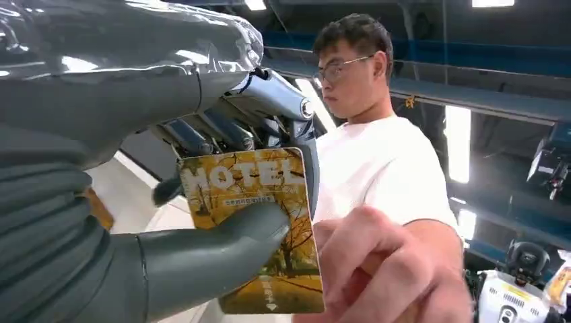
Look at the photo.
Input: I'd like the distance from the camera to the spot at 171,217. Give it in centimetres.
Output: 45.0 centimetres
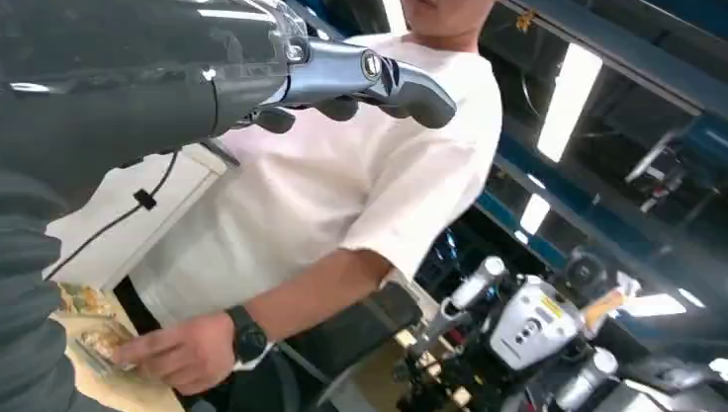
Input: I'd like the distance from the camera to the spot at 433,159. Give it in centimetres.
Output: 59.2 centimetres
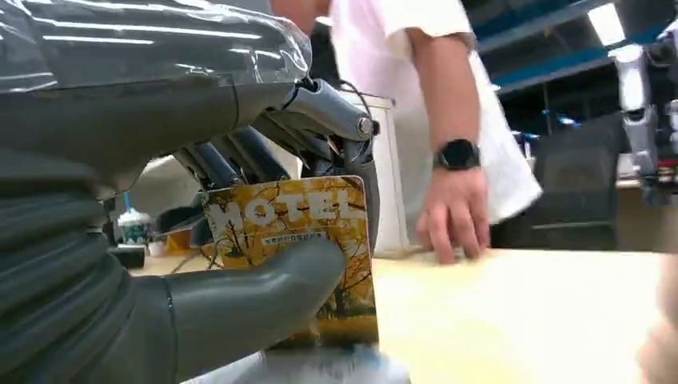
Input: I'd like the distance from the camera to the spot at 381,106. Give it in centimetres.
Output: 52.3 centimetres
